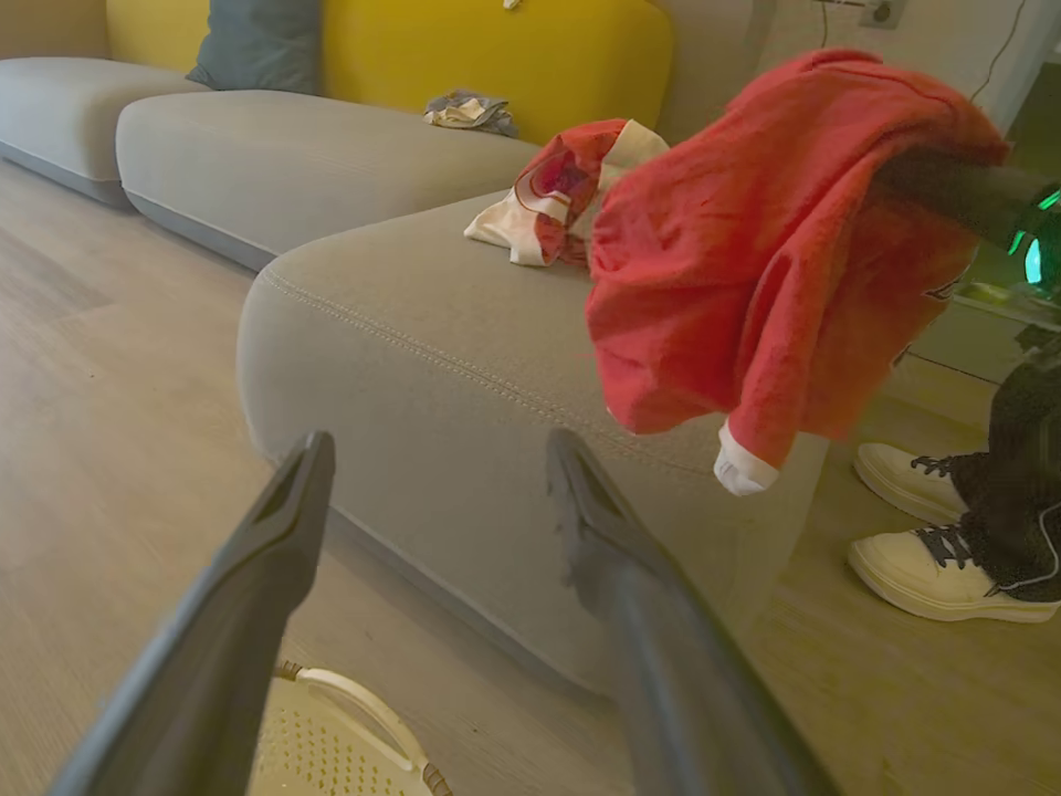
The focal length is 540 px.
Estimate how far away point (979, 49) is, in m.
1.17
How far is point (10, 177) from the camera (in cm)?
186.4
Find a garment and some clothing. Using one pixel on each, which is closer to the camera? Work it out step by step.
Garment: pixel (775, 272), depth: about 18.9 cm
Clothing: pixel (539, 219), depth: about 49.5 cm
Depths: 18.9 < 49.5
Answer: garment
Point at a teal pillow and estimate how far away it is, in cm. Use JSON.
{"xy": [260, 51], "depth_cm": 156.4}
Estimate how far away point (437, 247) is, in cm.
56.2
